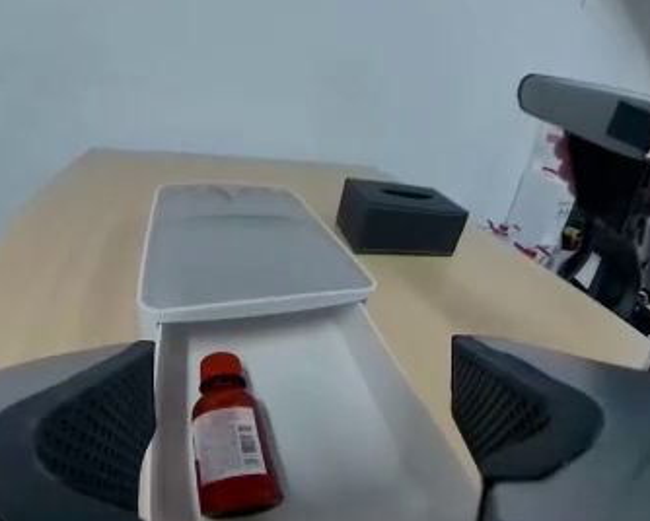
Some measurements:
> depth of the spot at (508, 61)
Approximately 114.5 centimeters
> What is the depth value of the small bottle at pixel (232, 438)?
Approximately 15.1 centimeters
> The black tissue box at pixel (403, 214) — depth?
Approximately 45.5 centimeters
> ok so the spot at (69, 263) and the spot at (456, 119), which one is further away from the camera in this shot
The spot at (456, 119)
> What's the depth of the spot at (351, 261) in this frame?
Approximately 29.9 centimeters
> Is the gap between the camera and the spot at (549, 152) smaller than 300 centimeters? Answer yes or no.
Yes
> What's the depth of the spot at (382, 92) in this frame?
Approximately 99.9 centimeters
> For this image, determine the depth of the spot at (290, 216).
Approximately 36.4 centimeters
